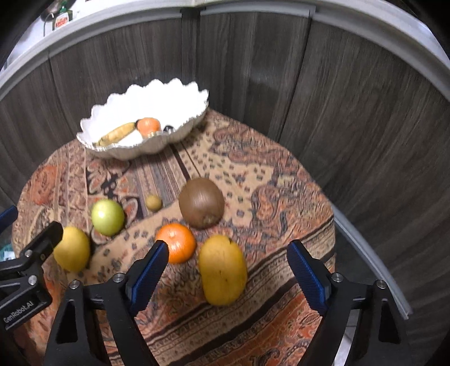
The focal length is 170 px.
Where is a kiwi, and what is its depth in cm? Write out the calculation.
Location: (202, 206)
Edge pixels: (191, 179), (211, 227)
Apparent size = sqrt((211 - 191)^2 + (227 - 179)^2) = 52 px
Physical size ≈ 6.3 cm
Depth = focal length * physical size / apparent size = 170 * 6.3 / 52 = 20.6 cm
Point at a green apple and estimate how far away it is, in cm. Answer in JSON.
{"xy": [107, 216], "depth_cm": 18.0}
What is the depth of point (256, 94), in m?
0.33
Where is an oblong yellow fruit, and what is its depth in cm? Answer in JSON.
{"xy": [222, 269], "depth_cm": 15.9}
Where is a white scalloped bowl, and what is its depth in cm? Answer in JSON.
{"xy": [194, 97], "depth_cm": 34.3}
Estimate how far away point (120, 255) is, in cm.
18.5
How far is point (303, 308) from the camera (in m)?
0.15
